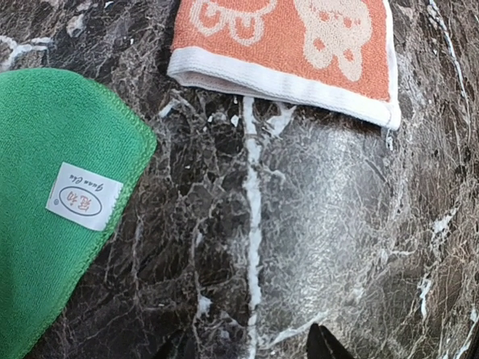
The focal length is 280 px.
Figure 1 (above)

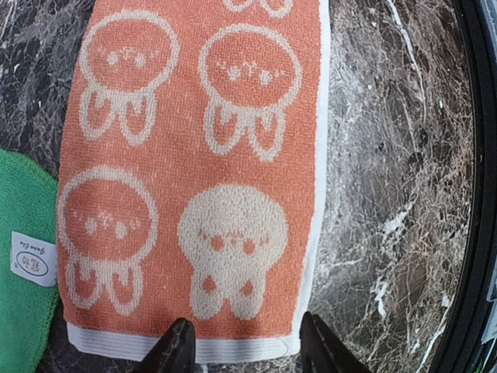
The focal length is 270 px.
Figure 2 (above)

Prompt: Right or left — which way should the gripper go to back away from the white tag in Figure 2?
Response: right

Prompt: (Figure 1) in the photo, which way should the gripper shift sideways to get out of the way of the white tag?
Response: right

